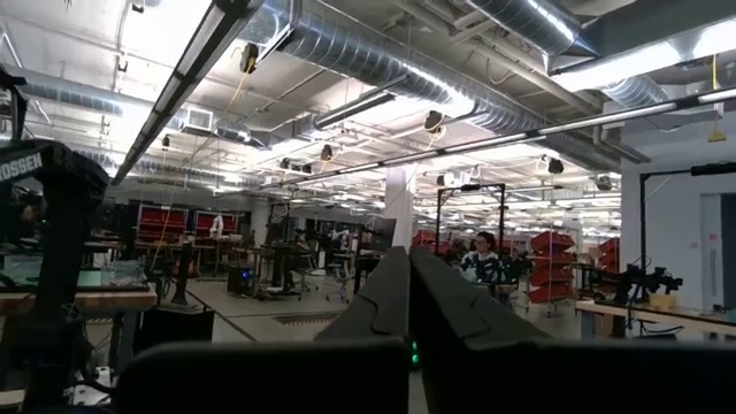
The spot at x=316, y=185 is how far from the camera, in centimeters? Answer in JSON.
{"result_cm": 542.2}
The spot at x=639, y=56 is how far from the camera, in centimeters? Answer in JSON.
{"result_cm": 245.8}
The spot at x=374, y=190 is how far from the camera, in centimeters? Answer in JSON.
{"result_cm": 546.3}
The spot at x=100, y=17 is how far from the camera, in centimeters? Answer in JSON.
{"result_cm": 306.1}
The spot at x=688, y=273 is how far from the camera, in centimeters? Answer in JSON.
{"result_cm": 371.4}
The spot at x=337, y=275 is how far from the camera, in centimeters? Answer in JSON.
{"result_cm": 522.6}
